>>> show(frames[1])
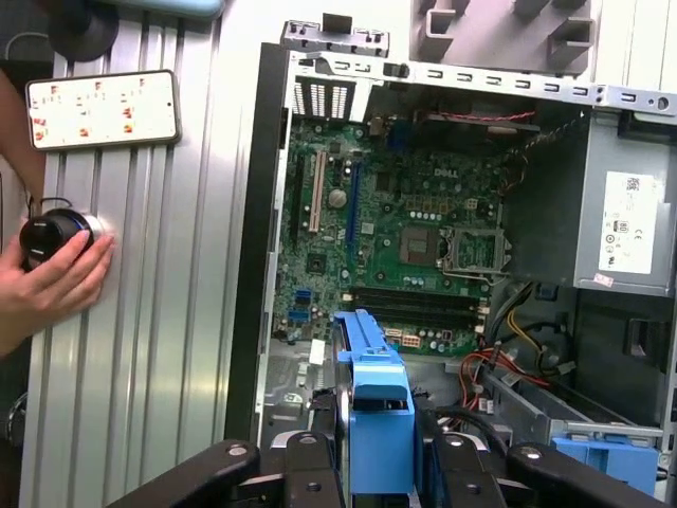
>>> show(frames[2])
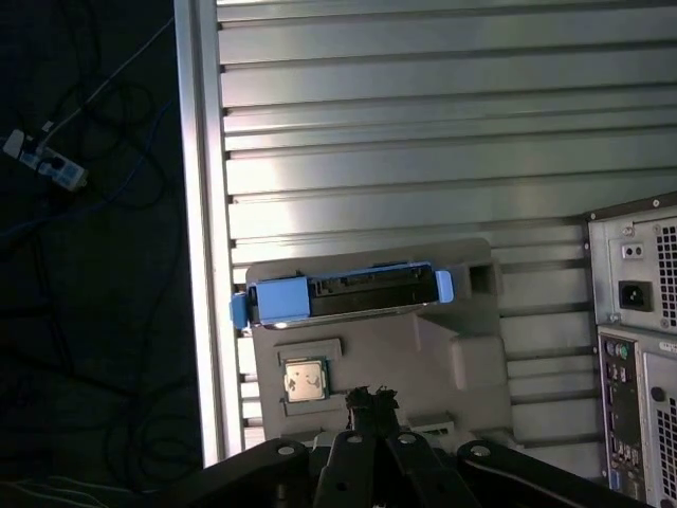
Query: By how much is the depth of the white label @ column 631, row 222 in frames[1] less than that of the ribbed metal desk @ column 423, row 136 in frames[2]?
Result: 5.2cm.
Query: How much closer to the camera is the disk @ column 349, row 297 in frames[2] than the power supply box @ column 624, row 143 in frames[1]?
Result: 10.6cm.
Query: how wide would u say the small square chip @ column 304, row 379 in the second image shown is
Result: Around 3.6cm.
